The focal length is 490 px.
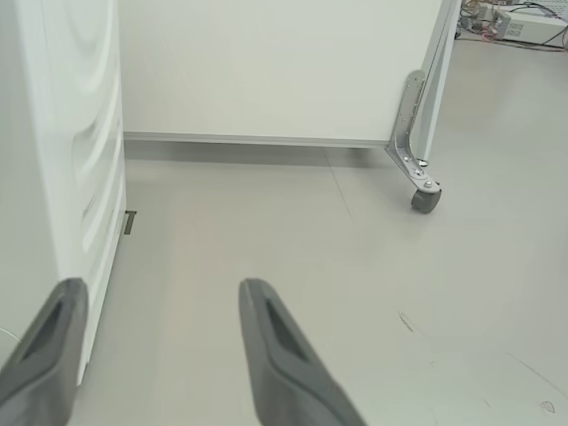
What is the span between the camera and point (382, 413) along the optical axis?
2.166 ft

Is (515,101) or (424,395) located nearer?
(424,395)

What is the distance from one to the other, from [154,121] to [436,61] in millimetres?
583

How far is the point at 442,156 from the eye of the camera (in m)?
1.392

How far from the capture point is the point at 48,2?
15.23 inches

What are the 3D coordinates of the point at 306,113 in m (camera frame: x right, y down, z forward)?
(0.037, -0.212, 1.153)

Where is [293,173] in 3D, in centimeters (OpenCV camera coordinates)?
(1.3, -9.2, 120.8)

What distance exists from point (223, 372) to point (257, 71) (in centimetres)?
65.9

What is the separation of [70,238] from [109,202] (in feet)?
0.916

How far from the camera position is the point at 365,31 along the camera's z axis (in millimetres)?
1083

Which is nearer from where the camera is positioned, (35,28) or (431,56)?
(35,28)

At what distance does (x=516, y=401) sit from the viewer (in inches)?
28.32

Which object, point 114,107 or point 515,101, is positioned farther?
point 515,101

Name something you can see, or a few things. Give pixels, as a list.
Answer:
- machine (66, 89)

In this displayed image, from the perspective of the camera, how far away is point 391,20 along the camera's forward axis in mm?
1083

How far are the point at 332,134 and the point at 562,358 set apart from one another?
616 mm

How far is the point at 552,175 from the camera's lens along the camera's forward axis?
4.480 feet

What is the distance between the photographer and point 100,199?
2.176 feet
